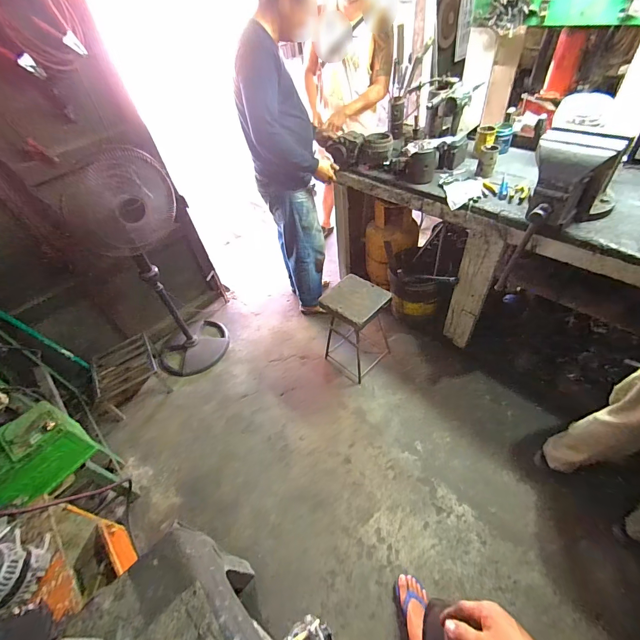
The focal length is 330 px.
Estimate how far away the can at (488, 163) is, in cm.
134.3
